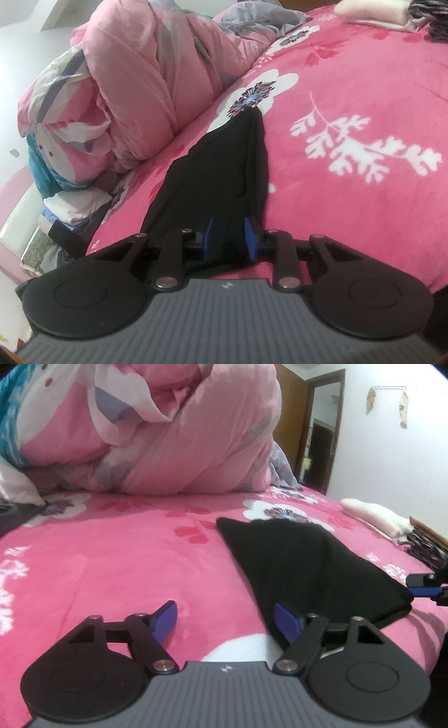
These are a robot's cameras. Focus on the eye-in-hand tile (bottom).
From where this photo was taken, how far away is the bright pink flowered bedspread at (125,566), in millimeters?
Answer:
220
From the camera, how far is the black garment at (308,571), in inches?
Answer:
9.2
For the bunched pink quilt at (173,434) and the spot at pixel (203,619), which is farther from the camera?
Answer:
bunched pink quilt at (173,434)
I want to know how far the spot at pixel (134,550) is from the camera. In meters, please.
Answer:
0.256
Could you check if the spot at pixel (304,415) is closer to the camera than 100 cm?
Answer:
no
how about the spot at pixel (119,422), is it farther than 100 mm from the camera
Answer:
yes
